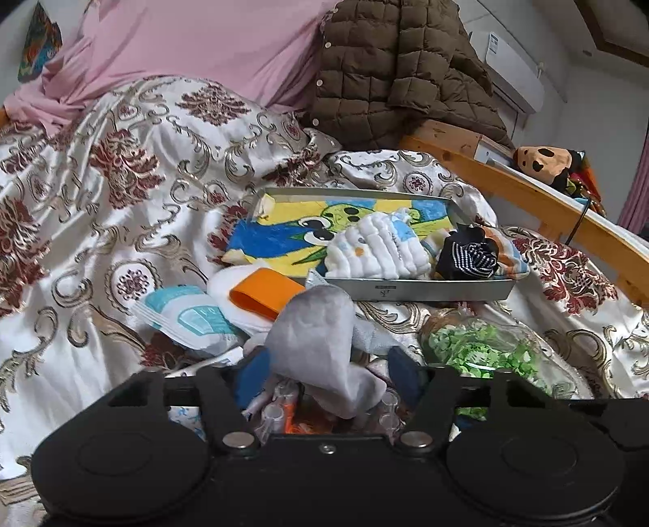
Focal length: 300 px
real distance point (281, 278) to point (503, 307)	12.3 inches
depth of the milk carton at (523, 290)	Milk carton not found
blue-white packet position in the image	(191, 320)
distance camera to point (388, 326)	12.6 inches
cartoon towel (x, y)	(284, 239)
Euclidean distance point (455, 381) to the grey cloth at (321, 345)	3.1 inches
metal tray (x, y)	(426, 290)
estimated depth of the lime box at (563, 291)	No lime box visible
